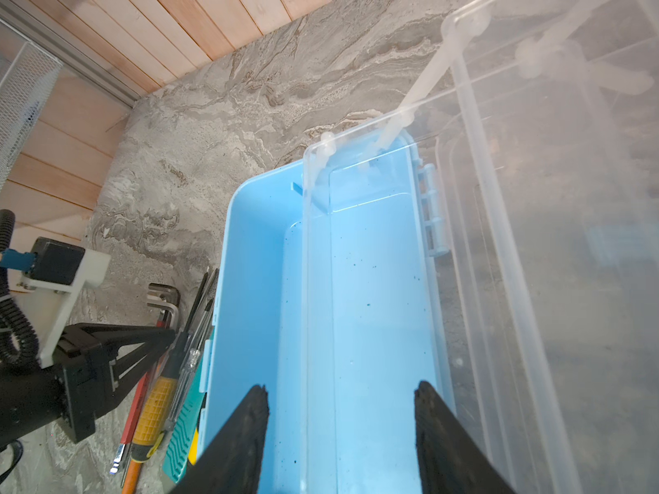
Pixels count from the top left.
| range to the point at (627, 72) | 17.8 centimeters |
| nearer of the point at (255, 147) and the point at (573, 248) | the point at (573, 248) |
| front-most of the point at (276, 312), the point at (165, 266) | the point at (276, 312) |
| the point at (580, 370)–the point at (627, 72) distance | 18.5 centimeters |
